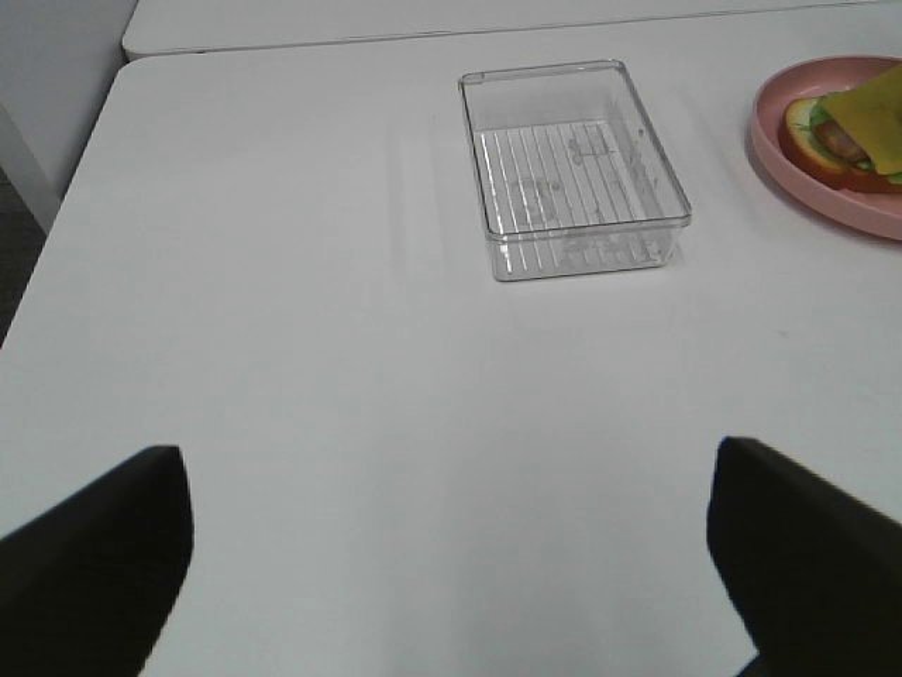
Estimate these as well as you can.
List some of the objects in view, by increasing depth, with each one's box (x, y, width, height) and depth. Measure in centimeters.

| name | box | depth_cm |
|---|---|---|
| pink plate | [751, 55, 151, 185] | 47.4 |
| clear plastic basket | [459, 61, 232, 220] | 54.9 |

